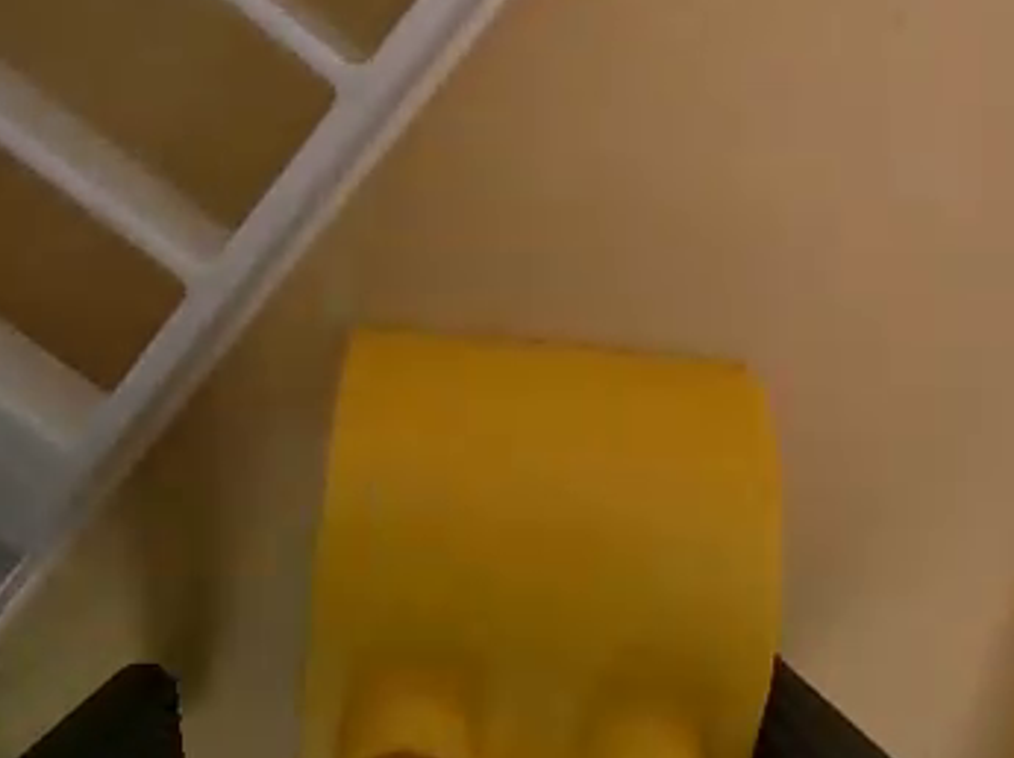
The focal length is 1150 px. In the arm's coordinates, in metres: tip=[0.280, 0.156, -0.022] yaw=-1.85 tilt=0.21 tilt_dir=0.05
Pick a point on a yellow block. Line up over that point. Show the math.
Yellow block: at (556, 503)
Where the gripper would land: (448, 721)
Error right in the picture ≈ 0.007 m
Error up in the picture ≈ 0.025 m
Picture right, in the arm's axes = (cos(yaw), sin(yaw)) = (cos(-1.85), sin(-1.85)) = (-0.276, -0.961)
Picture up, in the arm's axes = (-sin(yaw), cos(yaw)) = (0.961, -0.276)
Move = error right × picture right + error up × picture up = 0.007 × (-0.276, -0.961) + 0.025 × (0.961, -0.276) = (0.022, -0.014) m
Goal = tip + move = (0.280, 0.156) + (0.022, -0.014) = (0.302, 0.142) m
Length of the move = √(0.022² + (-0.014)²) = 0.026 m
Lined up before the move (within 0.02 m)? 0.026 ≥ 0.02, so no
